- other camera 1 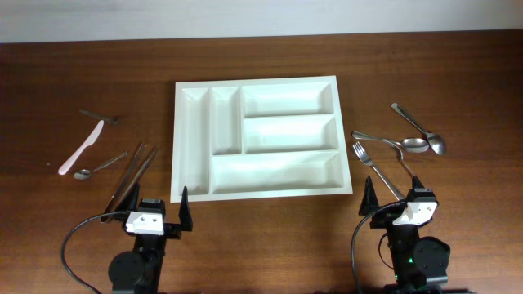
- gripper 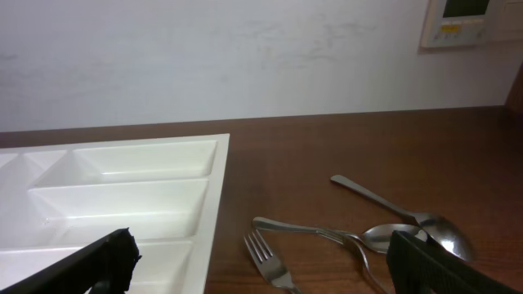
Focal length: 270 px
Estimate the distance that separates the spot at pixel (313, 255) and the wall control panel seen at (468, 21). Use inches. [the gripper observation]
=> About 22.8 inches, straight-line.
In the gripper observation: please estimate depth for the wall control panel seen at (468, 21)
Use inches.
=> Depth: 21.1 inches.
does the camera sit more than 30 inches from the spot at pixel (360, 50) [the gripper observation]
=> no
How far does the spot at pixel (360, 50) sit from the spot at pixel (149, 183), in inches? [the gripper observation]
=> They're about 19.4 inches apart.
